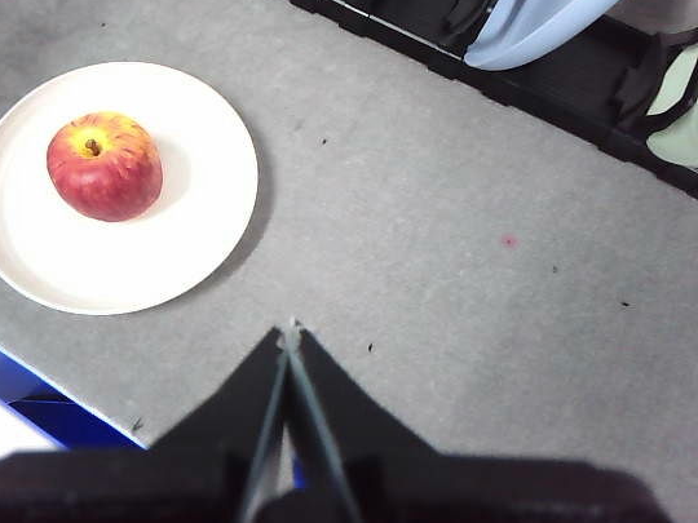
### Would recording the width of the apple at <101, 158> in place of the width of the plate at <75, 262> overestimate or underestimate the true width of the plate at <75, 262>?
Underestimate

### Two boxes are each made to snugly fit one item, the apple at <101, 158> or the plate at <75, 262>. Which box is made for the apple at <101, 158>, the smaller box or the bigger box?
The smaller box

